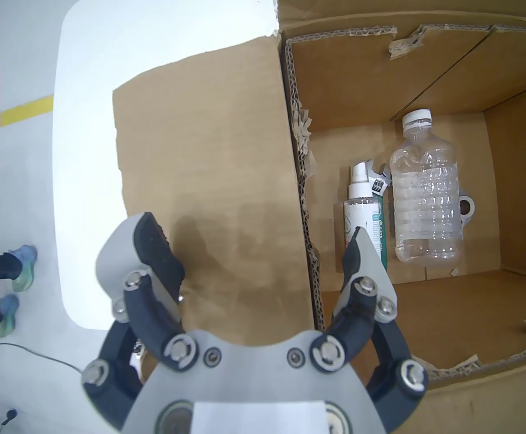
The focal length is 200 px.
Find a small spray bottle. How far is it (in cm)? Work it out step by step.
Location: (362, 207)
Endpoints: (344, 211), (380, 209)
Size in pixels = √((380 - 344)² + (211 - 209)²) = 36 px
Real size ≈ 4.0 cm
Distance = focal length × real size / size in pixels = 200 × 4.0 / 36 = 22.2 cm
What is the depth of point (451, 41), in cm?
12.2
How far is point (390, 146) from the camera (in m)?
0.25
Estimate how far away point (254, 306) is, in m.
0.12
